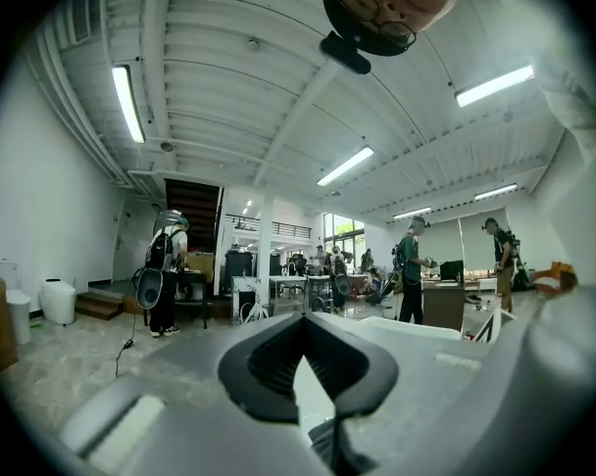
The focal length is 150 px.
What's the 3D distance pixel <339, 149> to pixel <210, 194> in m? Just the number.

2.85

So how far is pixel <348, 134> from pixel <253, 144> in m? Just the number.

1.41

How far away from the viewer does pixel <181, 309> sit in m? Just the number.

2.10

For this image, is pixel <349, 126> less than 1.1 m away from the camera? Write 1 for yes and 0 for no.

0

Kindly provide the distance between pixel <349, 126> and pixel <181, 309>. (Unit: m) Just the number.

3.92

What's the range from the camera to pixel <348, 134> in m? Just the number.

1.75

